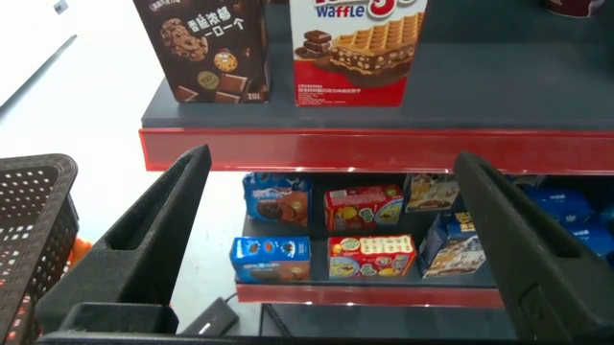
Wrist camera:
1. Give a pixel on a grey shelf, and its distance along the optical axis in centimeters.
(499, 86), 31 cm
2. how far away is pixel (118, 176) from the camera in this shot
Measure in centimeters. Roughly is fine.
The camera is separated from pixel (118, 176) by 126 cm.
